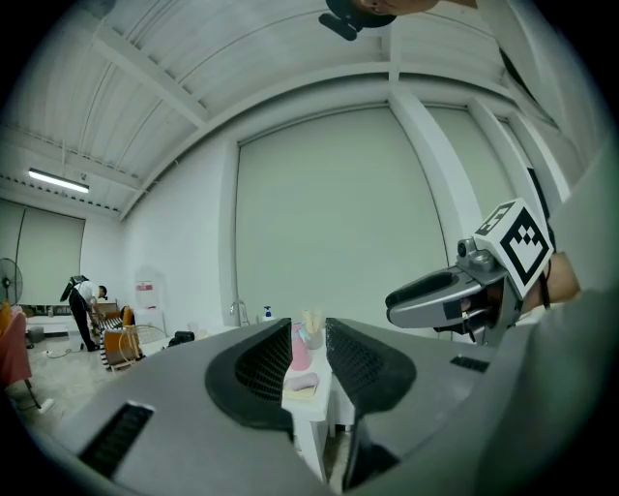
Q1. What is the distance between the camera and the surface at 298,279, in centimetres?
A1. 99.5cm

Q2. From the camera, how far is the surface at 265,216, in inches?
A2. 44.5in

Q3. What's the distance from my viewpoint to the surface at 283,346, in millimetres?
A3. 100mm

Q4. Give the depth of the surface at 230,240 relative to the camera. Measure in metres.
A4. 1.136m

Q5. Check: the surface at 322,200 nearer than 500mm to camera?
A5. nope

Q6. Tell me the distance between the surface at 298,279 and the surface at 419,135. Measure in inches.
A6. 55.4in

